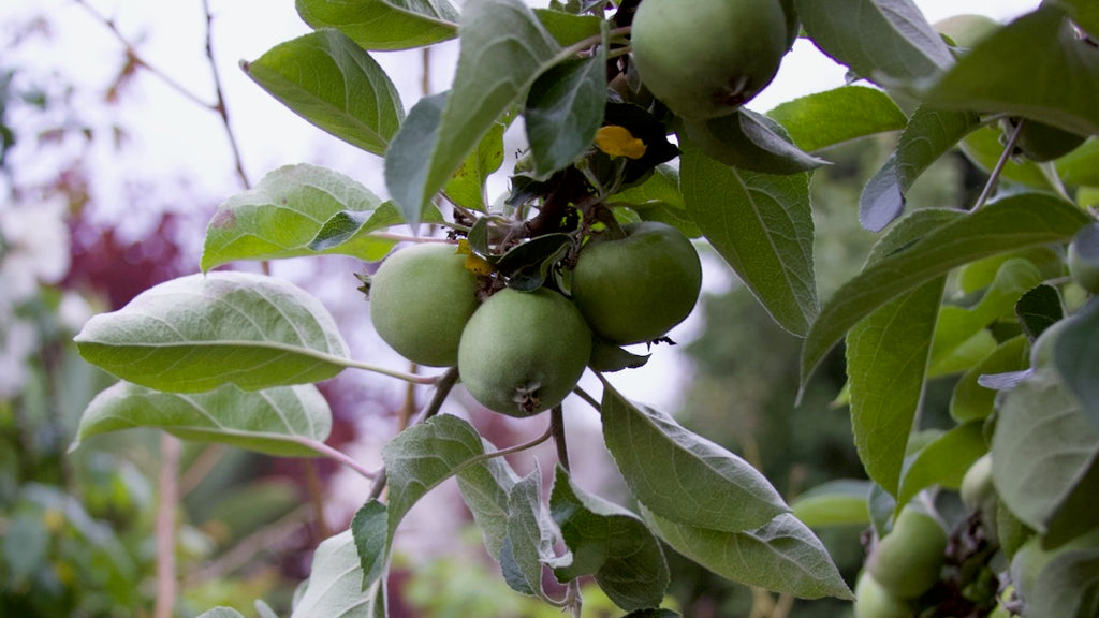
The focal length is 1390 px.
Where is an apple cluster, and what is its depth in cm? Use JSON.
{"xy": [535, 321], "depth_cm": 51.8}
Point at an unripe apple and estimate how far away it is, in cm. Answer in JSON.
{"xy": [523, 351], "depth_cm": 51.3}
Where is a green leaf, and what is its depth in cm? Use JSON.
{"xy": [940, 260], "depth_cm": 47.9}
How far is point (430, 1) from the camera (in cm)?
59.2
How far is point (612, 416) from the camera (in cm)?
59.9
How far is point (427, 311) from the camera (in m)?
0.554
